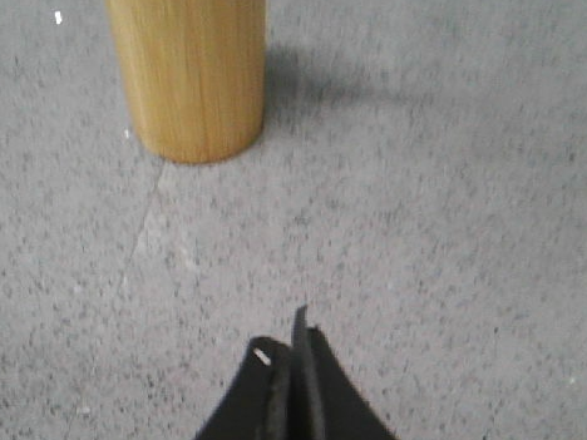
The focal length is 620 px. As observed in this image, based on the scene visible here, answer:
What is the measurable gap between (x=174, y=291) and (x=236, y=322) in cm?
3.6

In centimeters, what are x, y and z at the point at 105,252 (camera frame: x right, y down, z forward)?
(-9.8, 1.7, 32.2)

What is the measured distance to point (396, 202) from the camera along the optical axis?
1.140ft

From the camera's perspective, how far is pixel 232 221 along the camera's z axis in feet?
1.103

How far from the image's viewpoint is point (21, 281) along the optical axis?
311 millimetres

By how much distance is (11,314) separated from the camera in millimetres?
300

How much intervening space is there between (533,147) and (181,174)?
0.690 feet

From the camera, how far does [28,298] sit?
0.305m

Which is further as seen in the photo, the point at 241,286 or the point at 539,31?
the point at 539,31

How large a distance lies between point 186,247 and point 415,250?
0.122 meters

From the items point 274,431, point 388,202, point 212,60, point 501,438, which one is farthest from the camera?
point 388,202

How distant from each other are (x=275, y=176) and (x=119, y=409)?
0.497 feet

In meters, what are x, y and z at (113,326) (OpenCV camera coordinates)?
(-0.087, 0.052, 0.298)

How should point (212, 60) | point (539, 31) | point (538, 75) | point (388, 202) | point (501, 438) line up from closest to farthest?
point (501, 438) < point (212, 60) < point (388, 202) < point (538, 75) < point (539, 31)

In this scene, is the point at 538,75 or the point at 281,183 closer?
the point at 281,183

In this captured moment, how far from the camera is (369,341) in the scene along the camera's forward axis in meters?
0.298

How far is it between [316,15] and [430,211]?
0.183m

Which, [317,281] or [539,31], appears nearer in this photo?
[317,281]

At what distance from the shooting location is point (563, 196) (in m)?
0.355

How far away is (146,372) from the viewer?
11.23 inches

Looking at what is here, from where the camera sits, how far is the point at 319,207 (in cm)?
34.4

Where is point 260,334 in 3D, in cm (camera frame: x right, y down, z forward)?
(-1.6, 5.5, 29.8)

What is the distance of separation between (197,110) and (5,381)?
0.525 ft
